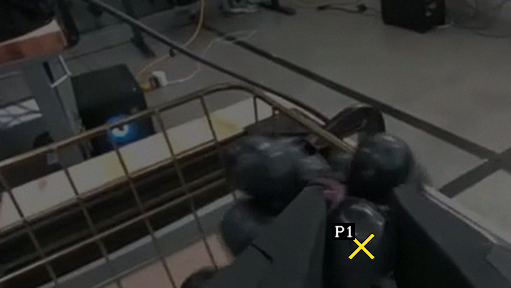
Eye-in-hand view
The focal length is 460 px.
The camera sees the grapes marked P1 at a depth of four inches.
